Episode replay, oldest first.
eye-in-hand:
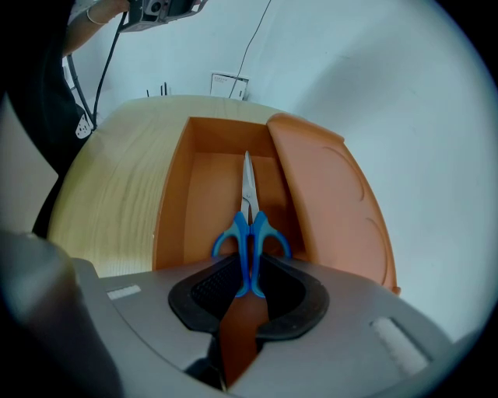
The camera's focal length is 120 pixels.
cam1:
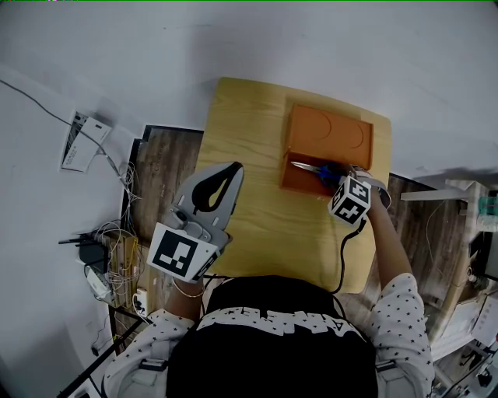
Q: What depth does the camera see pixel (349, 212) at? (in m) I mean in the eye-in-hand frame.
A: 0.098 m
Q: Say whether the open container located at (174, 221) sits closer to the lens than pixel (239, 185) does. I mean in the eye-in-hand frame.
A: yes
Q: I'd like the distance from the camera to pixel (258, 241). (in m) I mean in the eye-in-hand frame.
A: 0.099 m
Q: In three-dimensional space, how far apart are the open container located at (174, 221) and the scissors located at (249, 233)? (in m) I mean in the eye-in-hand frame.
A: 0.066 m
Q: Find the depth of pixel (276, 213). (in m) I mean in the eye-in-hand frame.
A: 0.141 m
